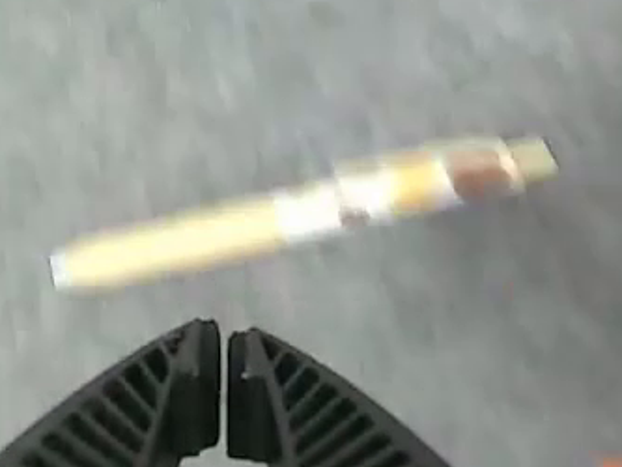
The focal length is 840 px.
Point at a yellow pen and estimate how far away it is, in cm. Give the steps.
Position in the image: (294, 213)
Opposite edges: (50, 272), (548, 148)
Apparent size = √((548 - 50)² + (272 - 148)²) = 513 px
Physical size ≈ 15.5 cm
Distance = focal length · physical size / apparent size = 840 · 15.5 / 513 = 25.4 cm
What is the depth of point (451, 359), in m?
0.232
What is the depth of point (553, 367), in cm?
22.7
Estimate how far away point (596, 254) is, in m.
0.236
